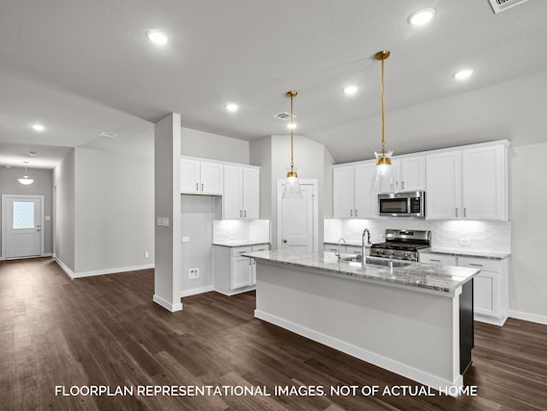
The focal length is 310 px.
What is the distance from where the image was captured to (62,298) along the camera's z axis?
5098mm

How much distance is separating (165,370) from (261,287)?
161 centimetres

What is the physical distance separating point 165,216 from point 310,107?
266 centimetres

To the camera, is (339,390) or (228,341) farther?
(228,341)

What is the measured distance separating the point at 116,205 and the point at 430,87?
274 inches

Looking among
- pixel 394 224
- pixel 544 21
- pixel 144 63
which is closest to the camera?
pixel 544 21

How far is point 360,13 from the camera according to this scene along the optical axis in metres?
2.28

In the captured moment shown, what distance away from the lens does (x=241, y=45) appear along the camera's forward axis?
2719 millimetres

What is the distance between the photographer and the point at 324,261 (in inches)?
134

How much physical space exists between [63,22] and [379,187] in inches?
115

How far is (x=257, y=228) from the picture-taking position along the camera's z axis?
6041 mm

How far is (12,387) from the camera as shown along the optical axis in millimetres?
2546

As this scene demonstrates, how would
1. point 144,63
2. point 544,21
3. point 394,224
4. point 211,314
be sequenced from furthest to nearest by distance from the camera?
point 394,224 → point 211,314 → point 144,63 → point 544,21

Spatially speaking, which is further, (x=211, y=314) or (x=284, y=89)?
(x=211, y=314)

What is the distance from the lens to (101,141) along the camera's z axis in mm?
6279

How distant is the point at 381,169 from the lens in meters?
2.79

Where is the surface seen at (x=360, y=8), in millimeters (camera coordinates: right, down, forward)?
(625, -1411, 2213)

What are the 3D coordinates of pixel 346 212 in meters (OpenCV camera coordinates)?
(1.39, 0.13, 5.90)

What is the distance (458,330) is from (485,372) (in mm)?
725

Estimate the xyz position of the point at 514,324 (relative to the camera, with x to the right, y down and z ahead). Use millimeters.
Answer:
(3139, 1554, 4073)

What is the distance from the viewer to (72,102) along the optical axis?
403 cm

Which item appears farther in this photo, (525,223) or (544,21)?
(525,223)

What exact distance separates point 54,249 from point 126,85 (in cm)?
861
